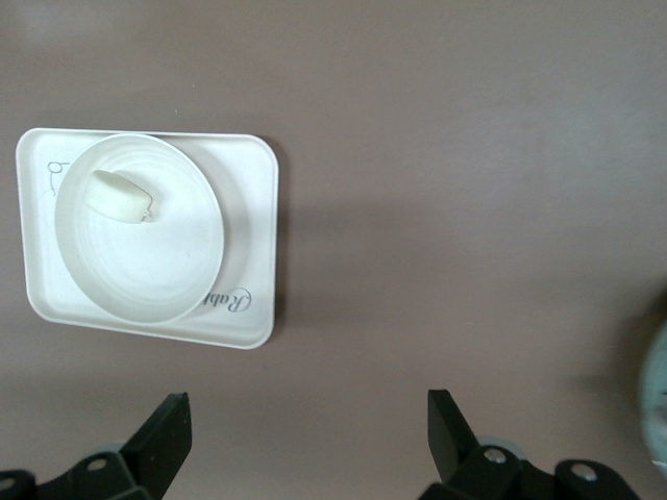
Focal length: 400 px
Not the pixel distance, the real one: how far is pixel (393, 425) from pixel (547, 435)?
~5.9 inches
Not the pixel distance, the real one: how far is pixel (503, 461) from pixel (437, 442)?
~1.5 inches
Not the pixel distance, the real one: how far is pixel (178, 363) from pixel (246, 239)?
~6.8 inches
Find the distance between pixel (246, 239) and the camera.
It's roughly 16.0 inches from the lens.
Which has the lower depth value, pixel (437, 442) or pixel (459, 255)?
Pixel (437, 442) is nearer the lens.
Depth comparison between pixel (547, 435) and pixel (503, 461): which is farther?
The farther one is pixel (547, 435).
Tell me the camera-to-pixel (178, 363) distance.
The camera is 18.0 inches from pixel (178, 363).
